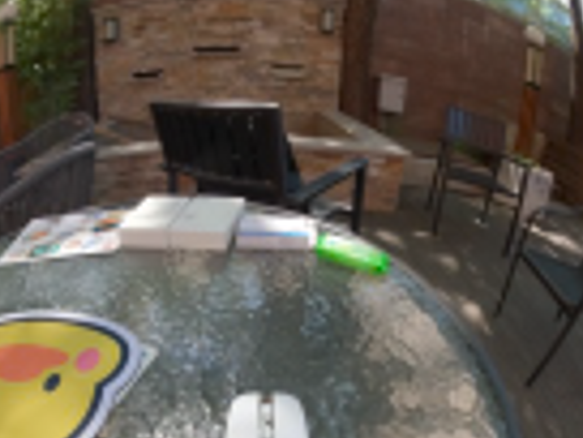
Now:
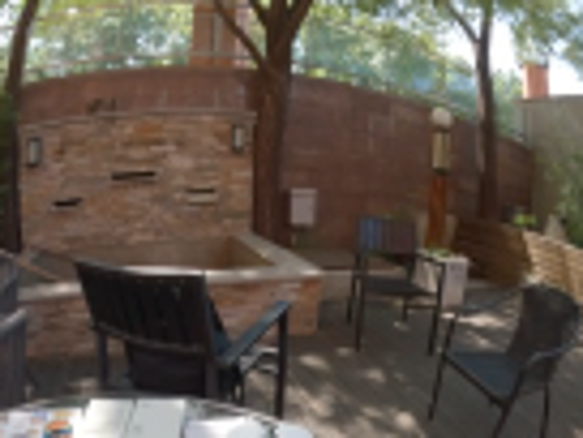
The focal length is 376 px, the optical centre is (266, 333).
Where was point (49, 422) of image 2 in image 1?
[100, 220]
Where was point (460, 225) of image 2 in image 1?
[549, 144]
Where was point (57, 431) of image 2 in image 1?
[107, 225]
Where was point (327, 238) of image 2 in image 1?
[416, 128]
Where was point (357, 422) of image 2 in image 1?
hidden
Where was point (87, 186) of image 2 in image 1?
[168, 59]
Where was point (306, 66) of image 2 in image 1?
out of view
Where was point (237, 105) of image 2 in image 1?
out of view
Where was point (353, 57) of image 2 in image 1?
out of view
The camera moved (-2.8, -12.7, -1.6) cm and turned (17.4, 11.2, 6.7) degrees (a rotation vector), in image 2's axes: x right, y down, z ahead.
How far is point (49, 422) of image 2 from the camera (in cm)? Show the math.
Match in image 1: (100, 220)
Lens distortion: too large to triangulate
Depth ≈ 52.9 cm
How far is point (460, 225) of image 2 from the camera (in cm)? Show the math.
Match in image 1: (549, 144)
Lens distortion: too large to triangulate
Depth ≈ 501.6 cm
